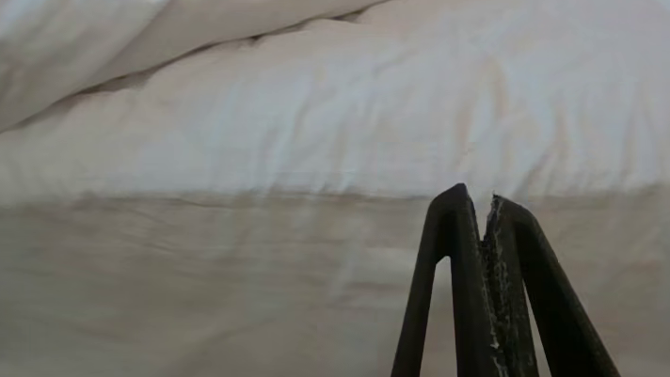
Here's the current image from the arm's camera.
what is distance of point column 58, row 266 to the camera
=> 48.4 cm
What is the distance between the camera and point column 61, row 287?
=> 49.2 cm
What's the depth of point column 167, row 18 in this frame?
=> 46.1 cm
Checking: how far is point column 313, row 337 from my camera right now?
=> 46.7 cm
